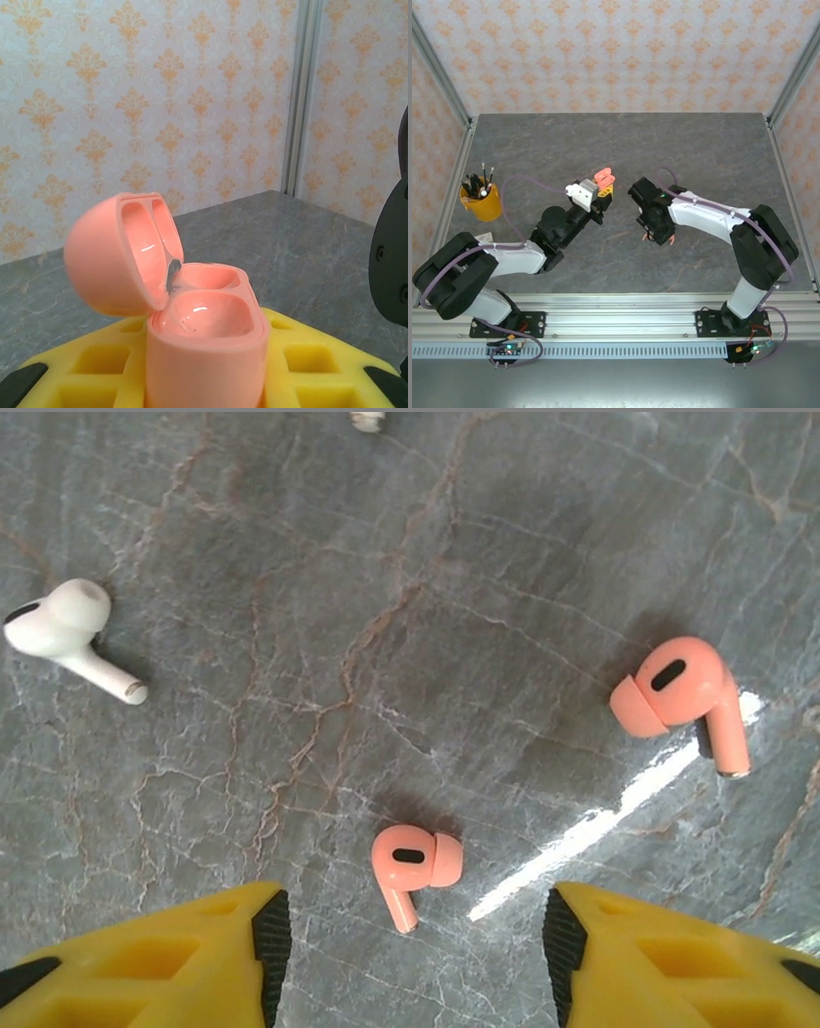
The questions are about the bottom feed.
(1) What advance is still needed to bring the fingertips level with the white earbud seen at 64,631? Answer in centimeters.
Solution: The white earbud seen at 64,631 is 4.2 centimeters ahead.
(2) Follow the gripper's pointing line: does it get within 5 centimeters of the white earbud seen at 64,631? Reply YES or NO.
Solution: NO
